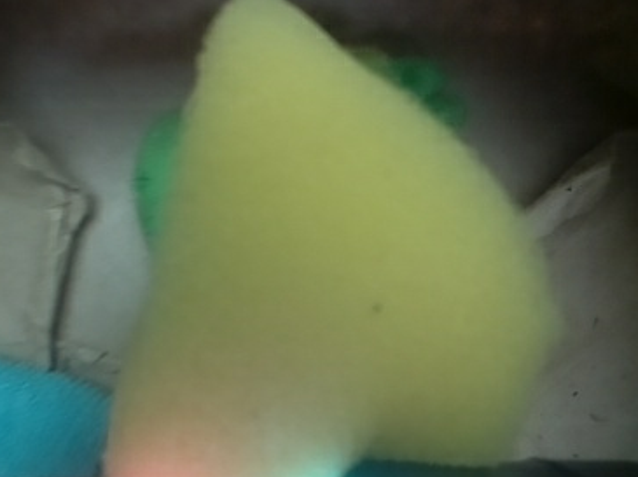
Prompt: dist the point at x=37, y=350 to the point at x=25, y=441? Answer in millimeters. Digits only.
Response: 22

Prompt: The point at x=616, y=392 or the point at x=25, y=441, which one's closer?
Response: point at x=25, y=441

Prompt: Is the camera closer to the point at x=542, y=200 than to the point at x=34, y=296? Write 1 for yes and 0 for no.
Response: 0

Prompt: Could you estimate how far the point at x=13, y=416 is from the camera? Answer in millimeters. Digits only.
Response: 118

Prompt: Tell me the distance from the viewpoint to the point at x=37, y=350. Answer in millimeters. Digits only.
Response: 128

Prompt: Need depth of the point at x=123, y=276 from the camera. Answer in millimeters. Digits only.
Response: 134

